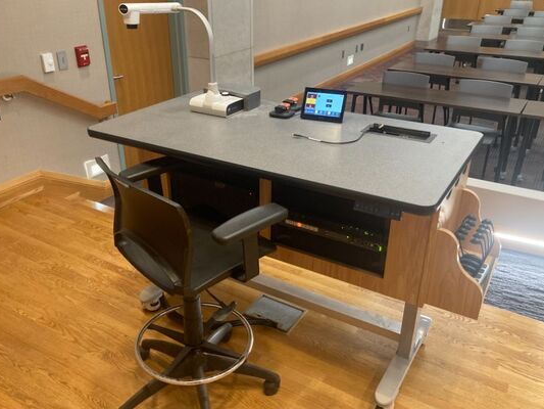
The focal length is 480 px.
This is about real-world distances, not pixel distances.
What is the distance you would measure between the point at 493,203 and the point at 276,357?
1972 mm

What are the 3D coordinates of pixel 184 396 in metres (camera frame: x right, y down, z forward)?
(-0.33, 0.73, 1.83)

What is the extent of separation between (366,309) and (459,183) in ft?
2.52

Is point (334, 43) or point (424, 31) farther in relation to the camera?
point (424, 31)

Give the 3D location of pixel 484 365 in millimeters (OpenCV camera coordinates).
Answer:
(877, 664, 2020)

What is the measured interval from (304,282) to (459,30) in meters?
11.1

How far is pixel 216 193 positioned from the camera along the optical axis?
2.10m

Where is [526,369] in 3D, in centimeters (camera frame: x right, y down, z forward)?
(104, 67, 200)

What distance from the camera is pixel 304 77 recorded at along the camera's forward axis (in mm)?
6269

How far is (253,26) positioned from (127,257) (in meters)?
3.91

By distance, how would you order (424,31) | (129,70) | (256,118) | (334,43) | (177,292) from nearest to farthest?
(177,292)
(256,118)
(129,70)
(334,43)
(424,31)

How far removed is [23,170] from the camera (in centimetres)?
322

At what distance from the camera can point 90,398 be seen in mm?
1807

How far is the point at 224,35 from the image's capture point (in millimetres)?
4168

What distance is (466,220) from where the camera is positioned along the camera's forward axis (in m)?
2.07

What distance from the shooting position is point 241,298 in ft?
7.94

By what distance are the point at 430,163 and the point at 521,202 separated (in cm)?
179

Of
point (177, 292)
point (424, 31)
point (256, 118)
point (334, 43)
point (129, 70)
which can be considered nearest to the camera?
point (177, 292)

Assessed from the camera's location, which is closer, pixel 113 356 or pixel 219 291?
pixel 113 356

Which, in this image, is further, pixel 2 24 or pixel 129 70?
pixel 129 70

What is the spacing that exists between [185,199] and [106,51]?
186cm

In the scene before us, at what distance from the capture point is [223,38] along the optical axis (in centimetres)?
417

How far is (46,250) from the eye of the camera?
2712mm
